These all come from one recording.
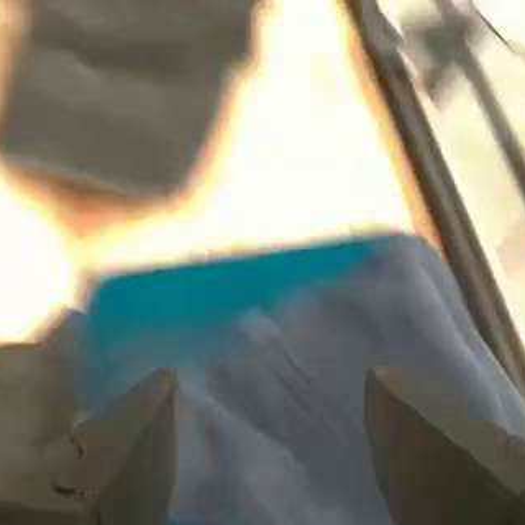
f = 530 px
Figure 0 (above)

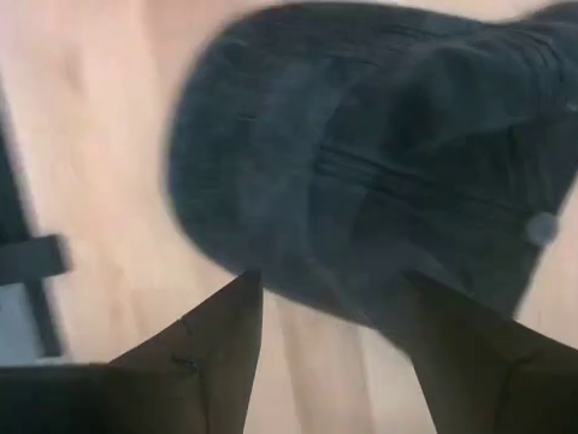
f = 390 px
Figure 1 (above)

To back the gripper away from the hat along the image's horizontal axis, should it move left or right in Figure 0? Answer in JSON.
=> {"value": "right"}
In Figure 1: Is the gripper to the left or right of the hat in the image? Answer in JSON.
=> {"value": "left"}
